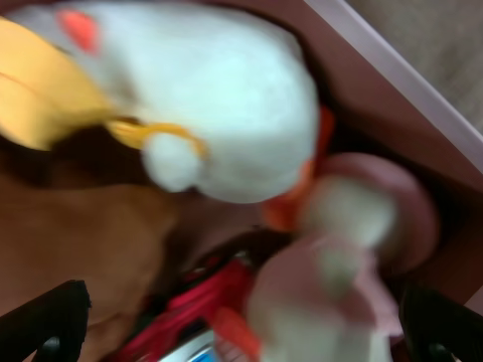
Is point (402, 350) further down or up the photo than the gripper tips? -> Point (402, 350) is further down in the photo.
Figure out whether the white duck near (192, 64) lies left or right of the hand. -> Left.
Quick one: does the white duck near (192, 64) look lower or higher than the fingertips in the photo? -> In the photo, the white duck near (192, 64) appears higher than the fingertips.
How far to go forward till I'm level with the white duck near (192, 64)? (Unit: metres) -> Around 0.049 metres to go.
